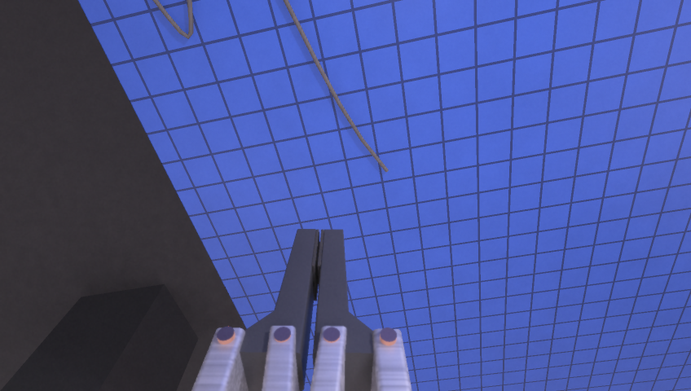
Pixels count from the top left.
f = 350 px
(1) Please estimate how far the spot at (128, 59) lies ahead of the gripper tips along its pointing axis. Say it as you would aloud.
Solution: twenty-eight centimetres
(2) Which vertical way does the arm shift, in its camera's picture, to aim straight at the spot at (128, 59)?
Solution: up
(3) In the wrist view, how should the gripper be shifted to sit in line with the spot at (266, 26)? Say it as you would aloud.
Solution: left: seven centimetres / up: six centimetres
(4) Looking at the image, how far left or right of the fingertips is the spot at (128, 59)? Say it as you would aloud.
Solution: left: twenty-two centimetres
